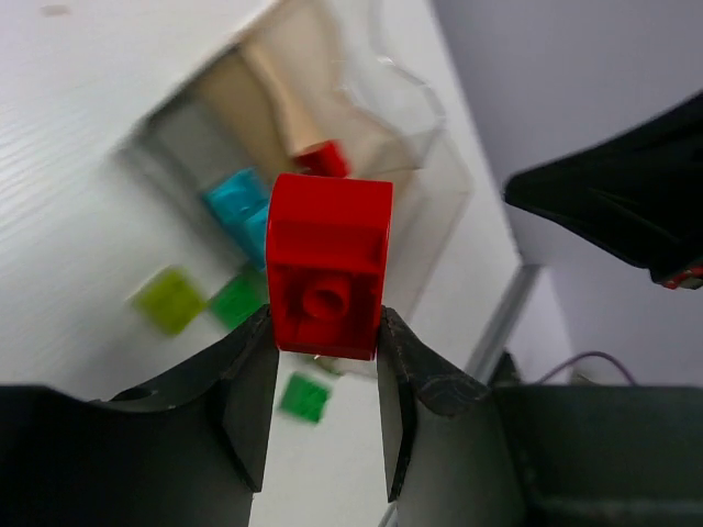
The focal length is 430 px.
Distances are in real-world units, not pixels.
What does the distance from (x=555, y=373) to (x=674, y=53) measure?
1.667 ft

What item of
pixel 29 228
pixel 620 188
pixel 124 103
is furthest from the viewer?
pixel 124 103

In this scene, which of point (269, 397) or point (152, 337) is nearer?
point (269, 397)

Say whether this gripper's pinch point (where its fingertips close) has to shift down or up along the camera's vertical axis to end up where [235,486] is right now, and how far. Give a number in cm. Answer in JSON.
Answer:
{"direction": "down", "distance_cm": 2.8}

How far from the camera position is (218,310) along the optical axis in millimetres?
295

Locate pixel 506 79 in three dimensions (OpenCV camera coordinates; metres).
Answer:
(0.212, -0.244, 0.555)

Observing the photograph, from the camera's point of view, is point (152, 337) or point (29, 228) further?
point (152, 337)

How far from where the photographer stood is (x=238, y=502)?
0.294ft

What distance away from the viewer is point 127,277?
10.29 inches

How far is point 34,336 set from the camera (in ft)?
0.745

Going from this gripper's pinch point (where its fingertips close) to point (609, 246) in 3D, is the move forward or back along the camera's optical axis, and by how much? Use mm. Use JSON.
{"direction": "forward", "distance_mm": 69}

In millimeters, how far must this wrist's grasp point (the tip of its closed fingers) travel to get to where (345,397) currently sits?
263

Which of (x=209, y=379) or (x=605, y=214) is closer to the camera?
(x=209, y=379)

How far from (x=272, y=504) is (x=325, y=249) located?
290 mm

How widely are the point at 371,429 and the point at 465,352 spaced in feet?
0.609

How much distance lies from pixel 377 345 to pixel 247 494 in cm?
5.4

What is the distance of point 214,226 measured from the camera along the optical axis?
30.1 cm

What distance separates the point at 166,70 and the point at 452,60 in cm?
42.1

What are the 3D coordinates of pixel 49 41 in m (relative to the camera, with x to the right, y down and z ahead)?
(-0.161, -0.124, 0.234)

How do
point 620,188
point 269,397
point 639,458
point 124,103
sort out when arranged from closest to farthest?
point 639,458, point 269,397, point 620,188, point 124,103

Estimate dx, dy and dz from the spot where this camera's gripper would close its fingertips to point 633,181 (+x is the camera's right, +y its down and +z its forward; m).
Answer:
(0.138, -0.056, 0.046)

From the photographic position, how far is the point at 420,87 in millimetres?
480

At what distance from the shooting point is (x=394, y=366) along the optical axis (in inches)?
3.71

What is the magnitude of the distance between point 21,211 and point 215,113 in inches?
5.39

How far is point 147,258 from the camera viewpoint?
269mm

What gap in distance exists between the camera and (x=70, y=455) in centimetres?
4.0

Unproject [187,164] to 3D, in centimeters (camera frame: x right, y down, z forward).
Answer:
(-10.5, -6.9, 28.8)
